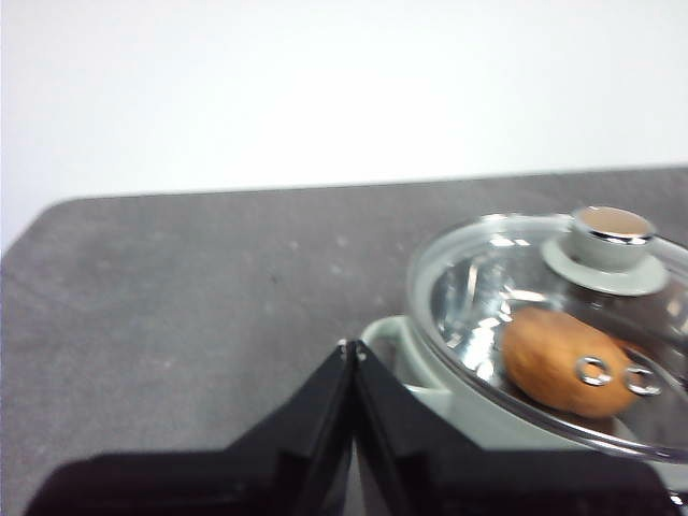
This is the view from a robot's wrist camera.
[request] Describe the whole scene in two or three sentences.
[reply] A pale pot with a clear lid sits on the right side of a dark grey surface, with an orange-brown, potato-like object visible through the lid. The dark jaws of a gripper reach in from the bottom edge. The rest of the surface is empty, and the background behind it is plain white.
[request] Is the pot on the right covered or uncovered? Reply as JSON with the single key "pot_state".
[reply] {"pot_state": "covered"}
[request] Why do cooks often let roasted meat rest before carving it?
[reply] So it keeps more of its juices
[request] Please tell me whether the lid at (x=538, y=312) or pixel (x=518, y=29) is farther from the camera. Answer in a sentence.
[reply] My answer is pixel (x=518, y=29).
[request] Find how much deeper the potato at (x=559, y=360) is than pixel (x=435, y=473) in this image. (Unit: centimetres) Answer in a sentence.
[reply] My estimate is 25.8cm.
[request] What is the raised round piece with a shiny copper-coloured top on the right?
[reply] It is the knob used to lift the lid.
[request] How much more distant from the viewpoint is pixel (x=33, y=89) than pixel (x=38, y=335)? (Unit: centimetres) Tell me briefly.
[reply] 19.2cm, approximately.
